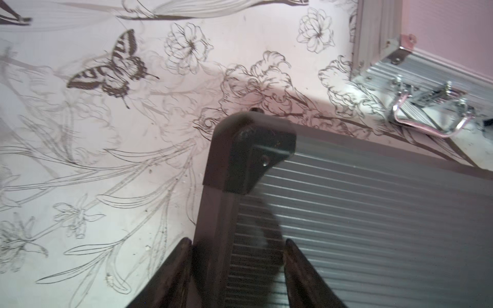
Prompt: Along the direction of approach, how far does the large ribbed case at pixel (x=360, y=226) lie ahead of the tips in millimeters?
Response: About 20 mm.

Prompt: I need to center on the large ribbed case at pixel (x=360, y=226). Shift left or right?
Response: Right.

